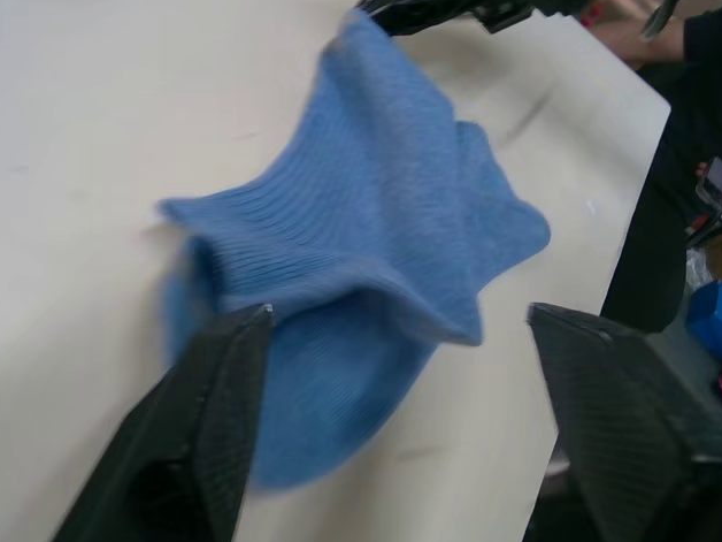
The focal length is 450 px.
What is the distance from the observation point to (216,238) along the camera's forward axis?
0.129m

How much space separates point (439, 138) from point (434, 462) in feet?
0.409

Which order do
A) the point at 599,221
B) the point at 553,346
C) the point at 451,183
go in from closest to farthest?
the point at 553,346, the point at 451,183, the point at 599,221

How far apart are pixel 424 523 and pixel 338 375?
4.9cm

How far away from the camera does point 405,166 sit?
179mm

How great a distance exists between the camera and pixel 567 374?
0.281 ft

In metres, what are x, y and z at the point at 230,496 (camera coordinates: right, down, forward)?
(-0.020, 0.035, 0.070)

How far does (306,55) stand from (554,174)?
0.171 m

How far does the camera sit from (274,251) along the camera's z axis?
136 mm

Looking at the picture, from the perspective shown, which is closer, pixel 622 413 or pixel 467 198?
pixel 622 413

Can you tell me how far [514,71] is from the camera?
35.9 centimetres

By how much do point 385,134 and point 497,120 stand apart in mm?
136

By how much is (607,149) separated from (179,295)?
0.362 meters

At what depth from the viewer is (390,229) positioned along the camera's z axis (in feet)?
0.549

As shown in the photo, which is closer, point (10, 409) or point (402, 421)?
point (10, 409)

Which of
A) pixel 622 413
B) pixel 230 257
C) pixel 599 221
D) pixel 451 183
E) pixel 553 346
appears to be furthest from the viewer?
pixel 599 221

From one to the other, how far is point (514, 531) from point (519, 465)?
0.070 feet

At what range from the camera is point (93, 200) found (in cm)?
13.1

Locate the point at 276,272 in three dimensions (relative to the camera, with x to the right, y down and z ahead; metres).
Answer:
(-0.025, 0.000, 0.132)

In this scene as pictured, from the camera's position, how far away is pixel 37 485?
3.71 inches

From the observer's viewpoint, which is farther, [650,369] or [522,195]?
[522,195]

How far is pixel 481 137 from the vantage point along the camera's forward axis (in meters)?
0.252

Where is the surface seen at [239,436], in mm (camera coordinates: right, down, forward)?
(-20, 28, 76)
